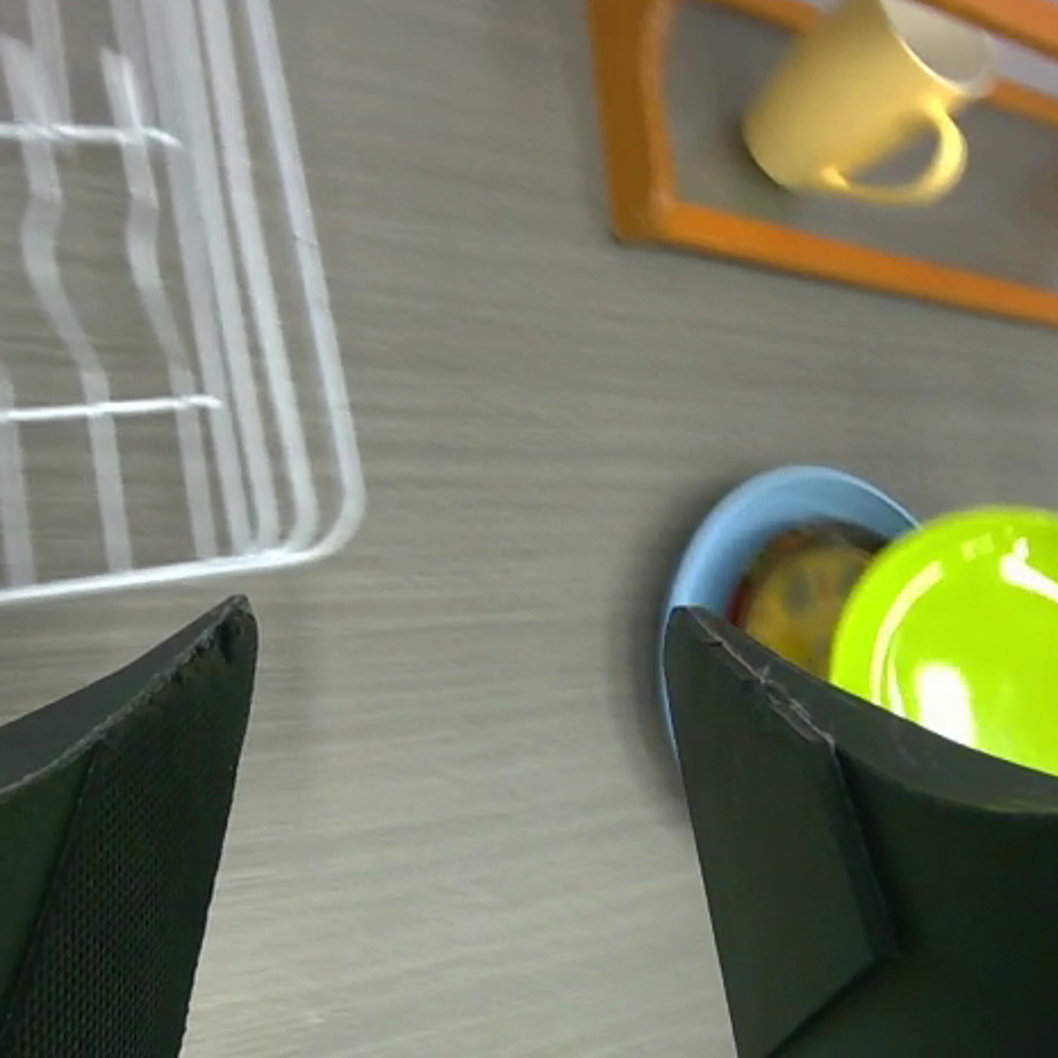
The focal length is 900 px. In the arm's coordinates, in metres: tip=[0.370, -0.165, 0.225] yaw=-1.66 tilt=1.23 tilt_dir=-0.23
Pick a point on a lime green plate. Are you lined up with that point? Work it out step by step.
Lime green plate: at (995, 626)
Going straight down, the gripper lands at: (264, 733)
Error right in the image ≈ 0.282 m
Error up in the image ≈ 0.045 m
Image right, in the arm's axes = (cos(yaw), sin(yaw)) = (cos(-1.66), sin(-1.66)) = (-0.089, -0.996)
Image up, in the arm's axes = (-sin(yaw), cos(yaw)) = (0.996, -0.089)
Move = error right × image right + error up × image up = 0.282 × (-0.089, -0.996) + 0.045 × (0.996, -0.089) = (0.020, -0.285) m
Goal = tip + move = (0.370, -0.165) + (0.020, -0.285) = (0.390, -0.450) m
Distance to move = √(0.020² + (-0.285)²) = 0.286 m
Lined up (within 0.02 m)? 0.286 ≥ 0.02, so no
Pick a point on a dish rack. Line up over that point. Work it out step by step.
Dish rack: at (146, 358)
Going straight down, the gripper lands at: (264, 733)
Error right in the image ≈ -0.058 m
Error up in the image ≈ 0.138 m
Image right, in the arm's axes = (cos(yaw), sin(yaw)) = (cos(-1.66), sin(-1.66)) = (-0.089, -0.996)
Image up, in the arm's axes = (-sin(yaw), cos(yaw)) = (0.996, -0.089)
Move = error right × image right + error up × image up = -0.058 × (-0.089, -0.996) + 0.138 × (0.996, -0.089) = (0.143, 0.045) m
Goal = tip + move = (0.370, -0.165) + (0.143, 0.045) = (0.513, -0.120) m
Distance to move = √(0.143² + 0.045²) = 0.150 m
Lined up before moving (within 0.02 m)? 0.150 ≥ 0.02, so no
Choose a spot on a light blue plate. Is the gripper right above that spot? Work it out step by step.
Light blue plate: at (783, 499)
Going straight down, the gripper lands at: (264, 733)
Error right in the image ≈ 0.235 m
Error up in the image ≈ 0.116 m
Image right, in the arm's axes = (cos(yaw), sin(yaw)) = (cos(-1.66), sin(-1.66)) = (-0.089, -0.996)
Image up, in the arm's axes = (-sin(yaw), cos(yaw)) = (0.996, -0.089)
Move = error right × image right + error up × image up = 0.235 × (-0.089, -0.996) + 0.116 × (0.996, -0.089) = (0.095, -0.244) m
Goal = tip + move = (0.370, -0.165) + (0.095, -0.244) = (0.465, -0.409) m
Distance to move = √(0.095² + (-0.244)²) = 0.262 m
Lined up (within 0.02 m)? 0.262 ≥ 0.02, so no
